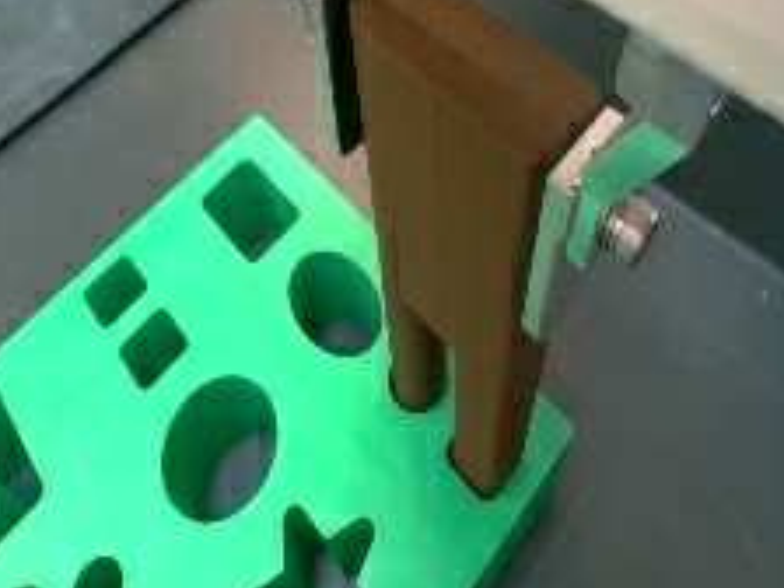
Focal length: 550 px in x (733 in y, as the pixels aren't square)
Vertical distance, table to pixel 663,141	20.0 centimeters
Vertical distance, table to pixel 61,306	4.7 centimeters
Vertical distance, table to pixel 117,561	4.6 centimeters
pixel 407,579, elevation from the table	4.8 centimeters
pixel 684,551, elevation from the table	0.0 centimeters
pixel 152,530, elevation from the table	4.8 centimeters
